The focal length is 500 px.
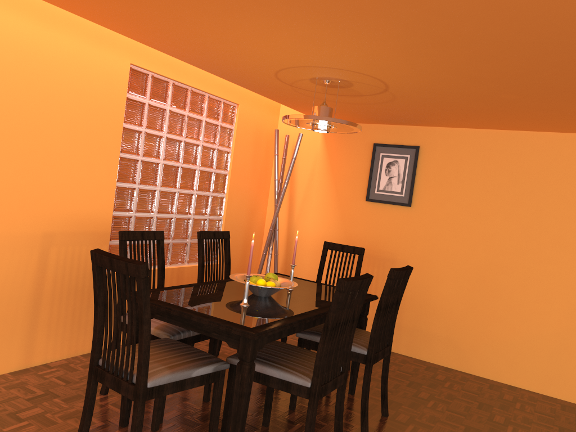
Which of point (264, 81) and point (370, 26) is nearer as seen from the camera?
point (370, 26)

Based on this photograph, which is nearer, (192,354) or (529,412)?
(192,354)

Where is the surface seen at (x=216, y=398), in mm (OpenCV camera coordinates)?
(-275, 706, 1929)

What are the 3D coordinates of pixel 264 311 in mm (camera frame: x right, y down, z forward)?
(-98, 404, 2102)

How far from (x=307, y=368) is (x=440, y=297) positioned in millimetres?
1958

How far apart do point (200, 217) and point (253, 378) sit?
1861mm

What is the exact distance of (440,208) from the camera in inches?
143

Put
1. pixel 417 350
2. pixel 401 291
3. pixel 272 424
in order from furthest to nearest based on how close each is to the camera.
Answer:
1. pixel 417 350
2. pixel 401 291
3. pixel 272 424

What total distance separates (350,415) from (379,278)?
146cm

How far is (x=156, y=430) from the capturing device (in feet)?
7.02

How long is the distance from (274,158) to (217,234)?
1127 mm

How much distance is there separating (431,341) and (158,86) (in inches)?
102

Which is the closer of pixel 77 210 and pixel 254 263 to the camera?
pixel 77 210

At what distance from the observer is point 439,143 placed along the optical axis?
3.65 m

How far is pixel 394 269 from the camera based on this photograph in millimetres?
2331

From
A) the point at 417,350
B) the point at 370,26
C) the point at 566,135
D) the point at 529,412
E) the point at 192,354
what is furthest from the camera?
the point at 417,350

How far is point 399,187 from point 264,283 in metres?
1.82

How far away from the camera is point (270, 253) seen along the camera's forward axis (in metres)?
4.01

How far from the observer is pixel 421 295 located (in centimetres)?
369

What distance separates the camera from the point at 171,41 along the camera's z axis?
7.63ft

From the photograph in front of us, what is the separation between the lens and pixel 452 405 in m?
2.88

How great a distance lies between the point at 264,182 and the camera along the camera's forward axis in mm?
4290

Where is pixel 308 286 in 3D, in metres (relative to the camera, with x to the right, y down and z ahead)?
(0.12, 0.40, 2.85)
